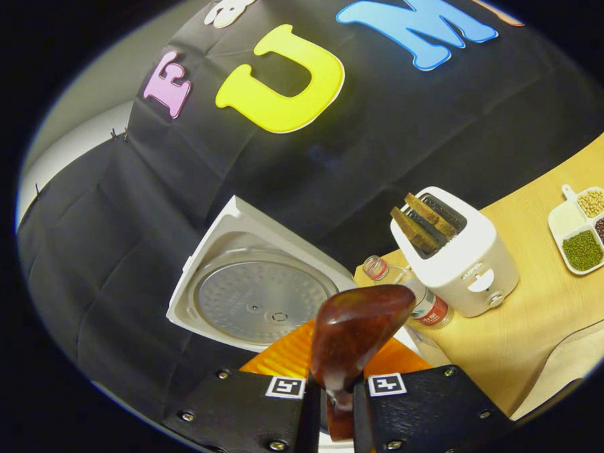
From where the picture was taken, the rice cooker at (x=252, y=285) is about 0.24 meters away.
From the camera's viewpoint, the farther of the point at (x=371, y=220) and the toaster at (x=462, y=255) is the point at (x=371, y=220).
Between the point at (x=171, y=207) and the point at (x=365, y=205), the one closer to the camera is the point at (x=365, y=205).
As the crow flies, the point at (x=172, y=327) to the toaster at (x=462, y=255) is 1.14 meters.
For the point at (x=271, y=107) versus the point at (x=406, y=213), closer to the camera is the point at (x=406, y=213).
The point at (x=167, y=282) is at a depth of 0.86 meters.
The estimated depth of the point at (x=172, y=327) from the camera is 0.79 meters.
